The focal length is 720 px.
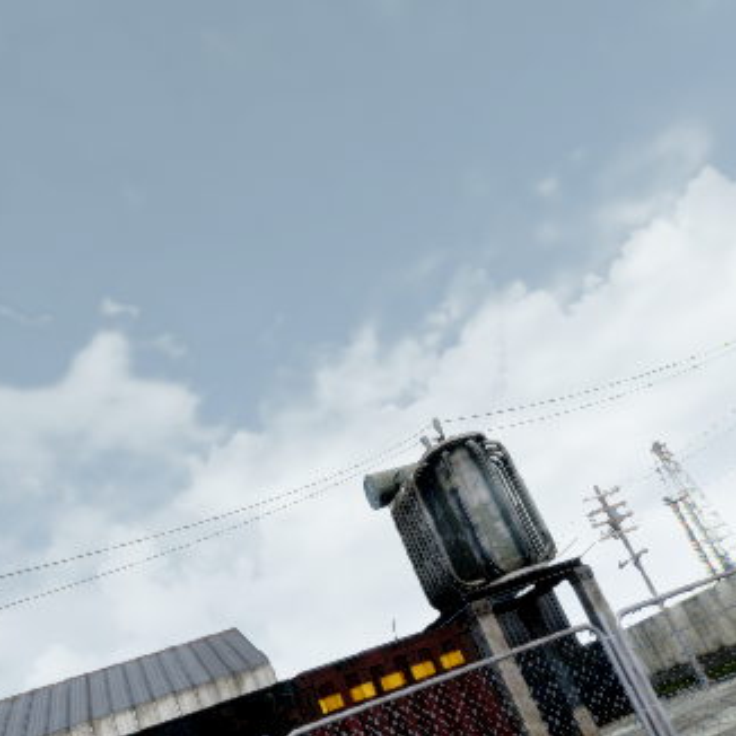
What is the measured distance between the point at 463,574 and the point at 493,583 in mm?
1102

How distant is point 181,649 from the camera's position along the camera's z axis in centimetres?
5852

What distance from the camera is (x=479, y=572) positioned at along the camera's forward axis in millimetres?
12699

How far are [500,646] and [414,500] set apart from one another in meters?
3.22

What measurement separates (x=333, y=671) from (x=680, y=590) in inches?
170

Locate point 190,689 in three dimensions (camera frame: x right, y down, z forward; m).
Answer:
(-12.73, 23.54, 47.79)

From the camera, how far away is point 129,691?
49.6 metres

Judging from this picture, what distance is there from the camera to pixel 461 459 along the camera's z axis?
44.1ft

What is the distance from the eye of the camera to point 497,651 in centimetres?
1123

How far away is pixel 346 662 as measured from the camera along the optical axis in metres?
8.93

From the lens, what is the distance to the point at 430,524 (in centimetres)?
1298

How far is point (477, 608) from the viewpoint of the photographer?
11584mm

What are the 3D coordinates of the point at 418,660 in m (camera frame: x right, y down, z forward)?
(0.67, 4.06, 9.19)

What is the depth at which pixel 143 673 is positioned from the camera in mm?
53447

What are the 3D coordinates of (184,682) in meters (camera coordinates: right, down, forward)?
(-13.57, 23.69, 49.17)
